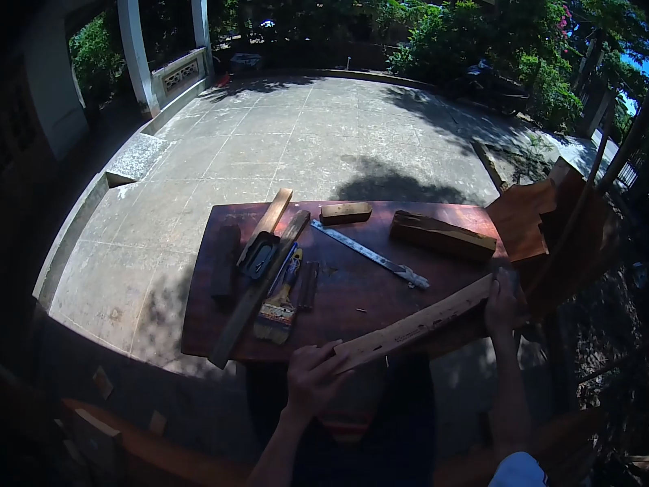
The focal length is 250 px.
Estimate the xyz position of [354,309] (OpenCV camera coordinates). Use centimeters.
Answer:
(5.9, 13.1, 48.1)

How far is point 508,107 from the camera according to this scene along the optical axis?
10.999 feet

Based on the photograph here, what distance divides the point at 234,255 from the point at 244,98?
3.349 metres

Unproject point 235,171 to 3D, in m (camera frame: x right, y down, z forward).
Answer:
(-0.758, -0.610, 1.962)

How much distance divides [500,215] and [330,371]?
1.336 metres

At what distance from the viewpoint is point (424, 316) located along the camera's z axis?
43.3cm

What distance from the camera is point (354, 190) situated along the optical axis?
188.7 cm

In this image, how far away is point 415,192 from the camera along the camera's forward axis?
74.90 inches

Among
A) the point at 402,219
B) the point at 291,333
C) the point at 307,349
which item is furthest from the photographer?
the point at 402,219

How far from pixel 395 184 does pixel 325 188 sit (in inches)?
22.79

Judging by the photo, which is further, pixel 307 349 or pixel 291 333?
pixel 291 333

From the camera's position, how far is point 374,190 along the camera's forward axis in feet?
6.214

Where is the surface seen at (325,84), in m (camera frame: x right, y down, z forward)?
(-0.021, -2.462, 3.312)

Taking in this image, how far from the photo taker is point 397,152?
2.280 m

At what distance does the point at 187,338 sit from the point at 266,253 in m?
0.248

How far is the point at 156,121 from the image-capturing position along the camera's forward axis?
2.475 meters

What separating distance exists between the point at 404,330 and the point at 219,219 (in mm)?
502

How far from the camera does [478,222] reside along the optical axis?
0.625 meters

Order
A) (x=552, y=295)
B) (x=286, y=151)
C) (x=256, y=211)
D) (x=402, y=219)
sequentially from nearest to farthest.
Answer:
(x=402, y=219)
(x=256, y=211)
(x=552, y=295)
(x=286, y=151)

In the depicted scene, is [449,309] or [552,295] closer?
[449,309]

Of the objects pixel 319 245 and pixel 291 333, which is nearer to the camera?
pixel 291 333

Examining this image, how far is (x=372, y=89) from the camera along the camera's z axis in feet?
10.943

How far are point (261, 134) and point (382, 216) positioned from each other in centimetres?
220.2
